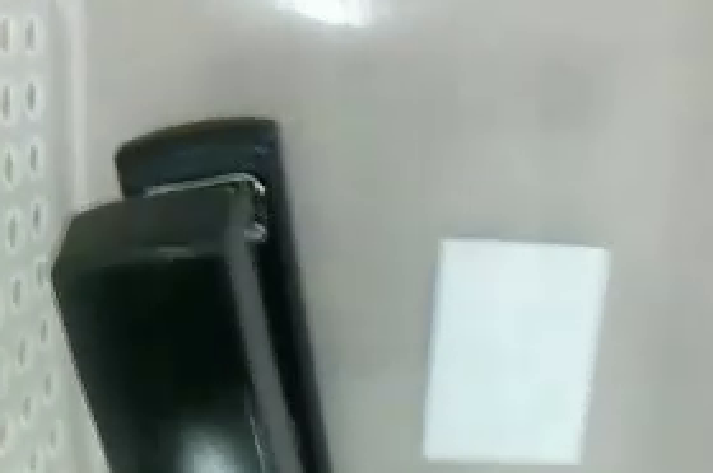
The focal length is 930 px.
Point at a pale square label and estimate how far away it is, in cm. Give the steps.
Pixel: (515, 349)
Opposite edges: (428, 347), (593, 360)
Span in pixels = √((593 - 428)² + (360 - 347)²) = 166 px
Real span ≈ 3.6 cm
Distance from the camera = focal length · real span / span in pixels = 930 · 3.6 / 166 = 20.2 cm
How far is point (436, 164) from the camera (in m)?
0.183
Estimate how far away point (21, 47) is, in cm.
16.0
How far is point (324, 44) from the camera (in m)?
0.176
